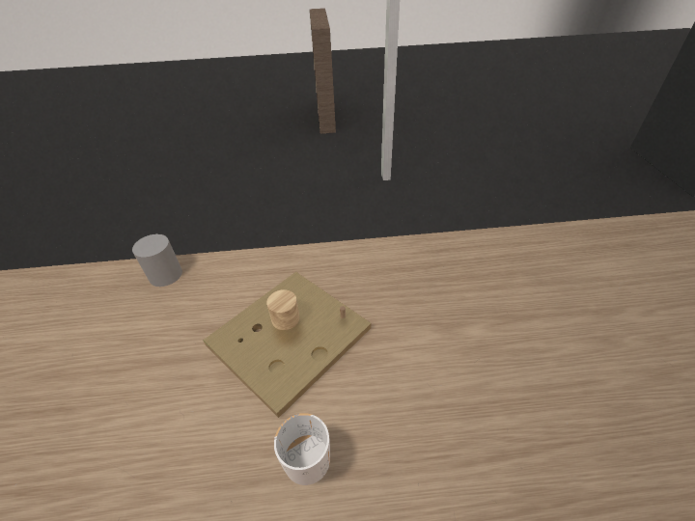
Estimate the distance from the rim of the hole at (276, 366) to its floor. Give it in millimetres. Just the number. 4
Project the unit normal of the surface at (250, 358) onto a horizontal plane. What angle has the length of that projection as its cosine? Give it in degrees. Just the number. 90
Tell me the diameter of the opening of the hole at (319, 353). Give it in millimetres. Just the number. 19
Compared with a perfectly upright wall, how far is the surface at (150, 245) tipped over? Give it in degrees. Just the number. 90
